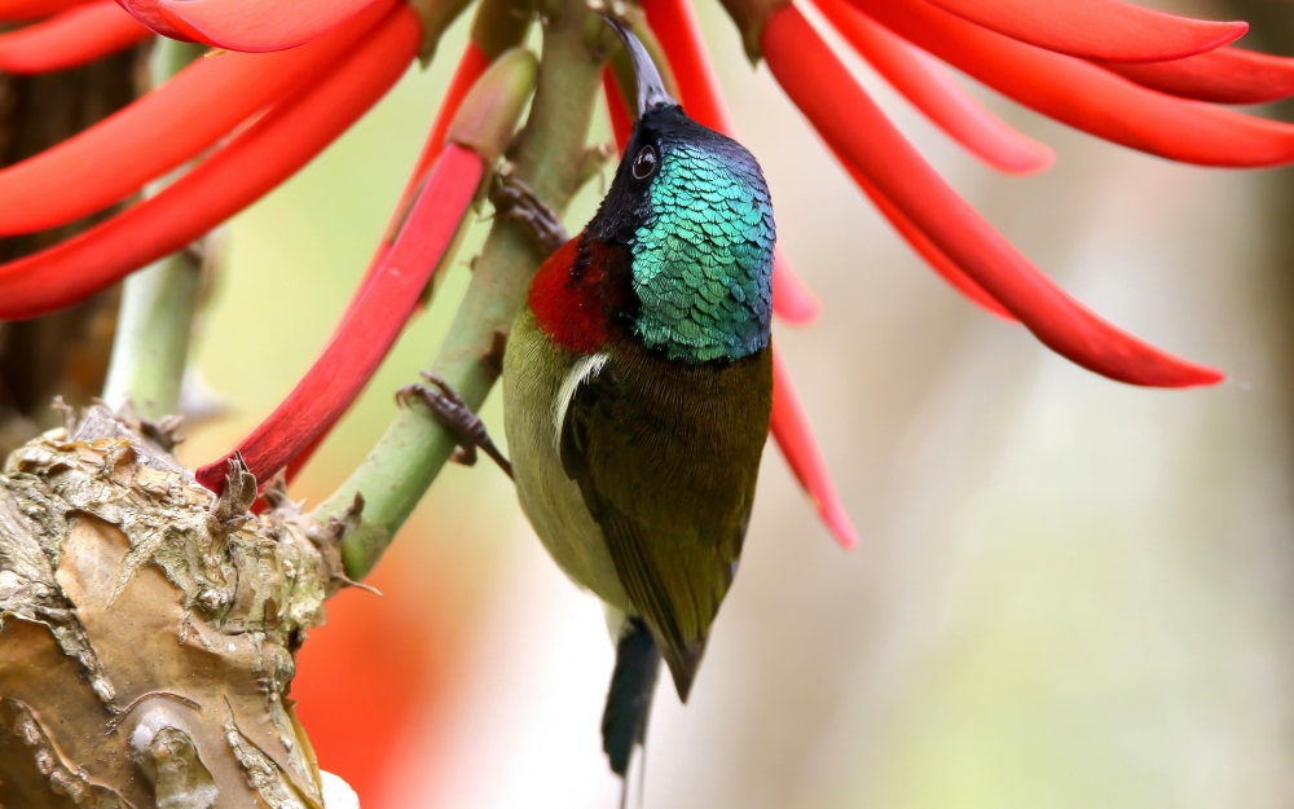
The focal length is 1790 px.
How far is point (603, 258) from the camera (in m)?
0.208
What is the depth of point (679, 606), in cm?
23.9
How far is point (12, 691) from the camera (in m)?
0.141
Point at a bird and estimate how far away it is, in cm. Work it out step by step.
Position in the image: (645, 395)
Opposite edges: (614, 768), (645, 48)
Apparent span = sqrt((645 - 614)**2 + (768 - 48)**2) = 721 px
True span ~ 8.8 cm
Depth = focal length * true span / apparent span = 1790 * 8.8 / 721 = 21.8 cm
